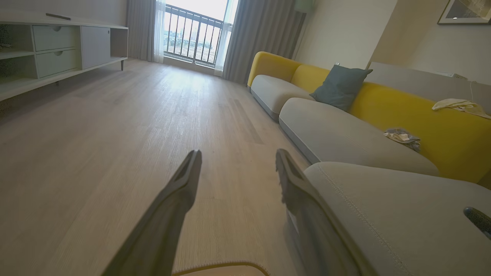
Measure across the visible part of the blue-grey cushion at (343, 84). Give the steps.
Actual span ~ 35.9 cm
Opposite edges: (327, 75), (358, 93)
Apparent span = sqrt((358 - 327)**2 + (93 - 75)**2) = 36 px
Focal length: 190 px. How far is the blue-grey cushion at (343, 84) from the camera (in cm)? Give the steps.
Distance = focal length * actual span / apparent span = 190 * 35.9 / 36 = 189.5 cm
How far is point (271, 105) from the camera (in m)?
1.997
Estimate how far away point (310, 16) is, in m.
3.142
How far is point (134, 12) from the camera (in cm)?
269.8
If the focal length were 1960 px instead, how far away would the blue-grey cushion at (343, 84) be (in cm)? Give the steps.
Distance = focal length * actual span / apparent span = 1960 * 35.9 / 36 = 1954.6 cm
